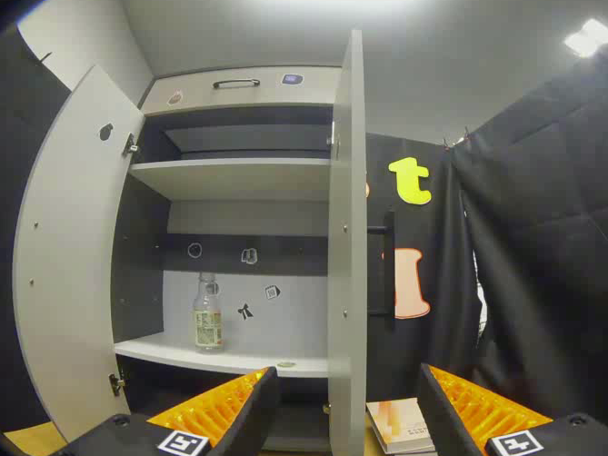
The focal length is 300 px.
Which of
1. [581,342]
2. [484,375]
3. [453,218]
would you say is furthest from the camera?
[453,218]

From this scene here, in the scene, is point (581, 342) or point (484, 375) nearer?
point (581, 342)

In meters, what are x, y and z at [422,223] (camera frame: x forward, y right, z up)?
(1.127, 0.487, 0.024)

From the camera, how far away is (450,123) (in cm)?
136.2

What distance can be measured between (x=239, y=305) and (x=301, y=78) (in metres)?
0.652

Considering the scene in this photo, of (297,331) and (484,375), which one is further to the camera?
(484,375)

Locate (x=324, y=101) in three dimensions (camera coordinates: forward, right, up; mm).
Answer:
(574, 35, 313)

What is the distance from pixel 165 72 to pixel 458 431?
2.855ft

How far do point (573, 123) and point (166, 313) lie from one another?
1.353 meters

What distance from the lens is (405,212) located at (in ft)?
3.739

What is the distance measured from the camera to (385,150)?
126.3cm

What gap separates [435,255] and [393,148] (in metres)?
0.600

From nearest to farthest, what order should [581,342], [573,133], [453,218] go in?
[581,342] → [573,133] → [453,218]

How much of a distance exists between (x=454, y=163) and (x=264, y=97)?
102.4cm

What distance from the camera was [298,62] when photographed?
2.091ft

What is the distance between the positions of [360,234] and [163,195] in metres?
0.650

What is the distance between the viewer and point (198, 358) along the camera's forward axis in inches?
19.87

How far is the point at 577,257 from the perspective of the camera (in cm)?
51.5

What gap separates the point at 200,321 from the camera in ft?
1.777

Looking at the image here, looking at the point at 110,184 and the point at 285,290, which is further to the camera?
the point at 285,290

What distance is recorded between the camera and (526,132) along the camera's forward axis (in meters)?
0.751

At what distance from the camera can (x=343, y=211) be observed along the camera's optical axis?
12.37 inches

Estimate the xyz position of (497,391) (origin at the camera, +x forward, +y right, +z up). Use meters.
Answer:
(0.730, 0.696, -0.688)
